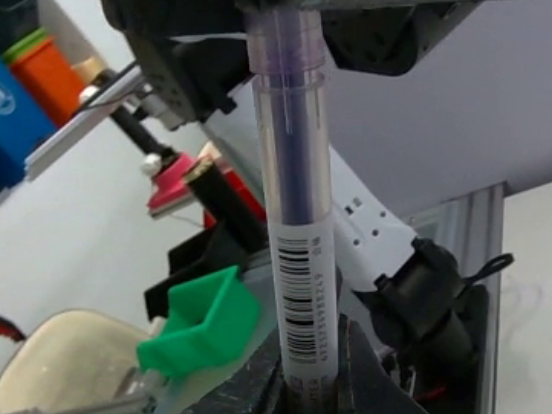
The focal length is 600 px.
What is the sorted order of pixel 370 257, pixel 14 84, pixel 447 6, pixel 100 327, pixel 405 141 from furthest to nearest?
pixel 14 84 > pixel 100 327 > pixel 405 141 > pixel 370 257 > pixel 447 6

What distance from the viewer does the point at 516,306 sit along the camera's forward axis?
1.962 feet

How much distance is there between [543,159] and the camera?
2.431 feet

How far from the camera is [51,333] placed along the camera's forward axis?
152.1 centimetres

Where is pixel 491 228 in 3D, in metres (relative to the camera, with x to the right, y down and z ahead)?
(0.267, 0.026, 0.720)

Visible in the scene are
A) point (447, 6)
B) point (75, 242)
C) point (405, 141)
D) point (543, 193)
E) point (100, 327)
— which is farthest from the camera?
point (75, 242)

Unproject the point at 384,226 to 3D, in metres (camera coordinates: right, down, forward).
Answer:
(0.091, 0.017, 0.497)

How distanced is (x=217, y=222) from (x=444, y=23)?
0.820 meters

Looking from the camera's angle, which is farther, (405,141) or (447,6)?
(405,141)

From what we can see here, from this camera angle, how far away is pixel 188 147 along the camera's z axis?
1.583m

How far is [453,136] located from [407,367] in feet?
1.077

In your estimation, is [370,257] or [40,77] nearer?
[370,257]

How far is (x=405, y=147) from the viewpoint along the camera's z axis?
2.606 ft

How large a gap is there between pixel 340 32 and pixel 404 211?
2.030 feet

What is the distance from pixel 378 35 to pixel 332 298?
0.184 metres

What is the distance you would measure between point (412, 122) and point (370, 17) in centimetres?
54.2

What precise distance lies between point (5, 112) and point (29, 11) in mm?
575

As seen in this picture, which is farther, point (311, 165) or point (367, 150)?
point (367, 150)

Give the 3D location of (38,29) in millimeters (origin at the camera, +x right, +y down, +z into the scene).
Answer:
(-1146, -859, 3138)

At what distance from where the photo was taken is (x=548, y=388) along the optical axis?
49.7 cm

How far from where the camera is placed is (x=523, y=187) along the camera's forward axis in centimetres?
77.5

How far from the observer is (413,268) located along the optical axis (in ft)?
1.652

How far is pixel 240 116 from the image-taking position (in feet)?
1.559
